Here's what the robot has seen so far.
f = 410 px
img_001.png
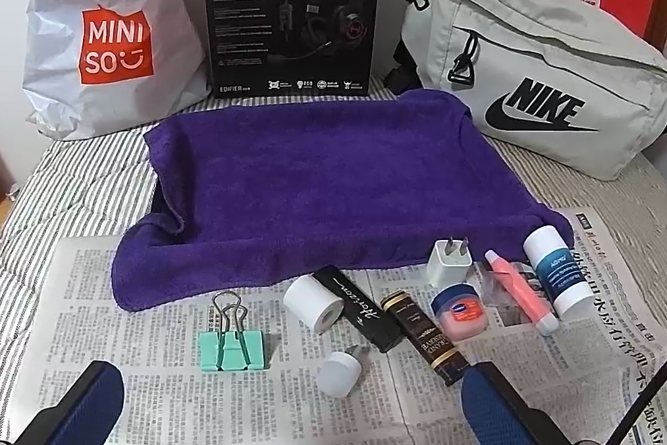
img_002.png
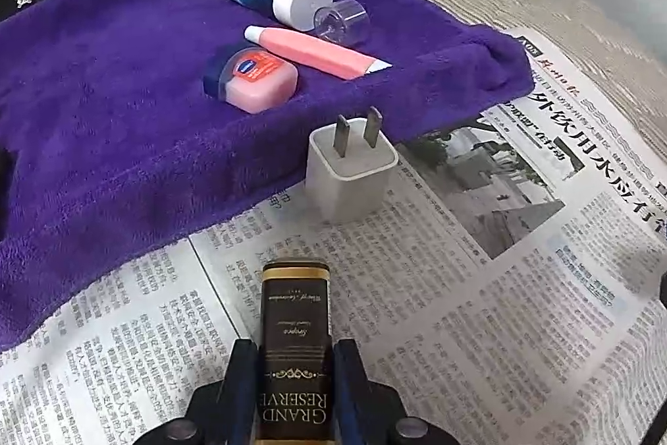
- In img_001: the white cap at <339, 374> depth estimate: 24cm
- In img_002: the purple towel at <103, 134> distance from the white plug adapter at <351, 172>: 12cm
